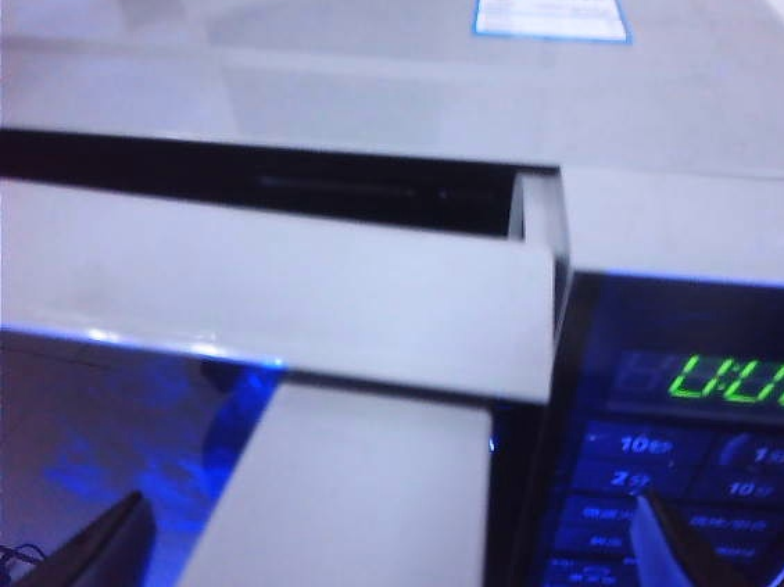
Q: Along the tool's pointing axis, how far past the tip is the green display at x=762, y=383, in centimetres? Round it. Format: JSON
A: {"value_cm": 3}
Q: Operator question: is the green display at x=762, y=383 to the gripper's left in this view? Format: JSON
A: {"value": false}
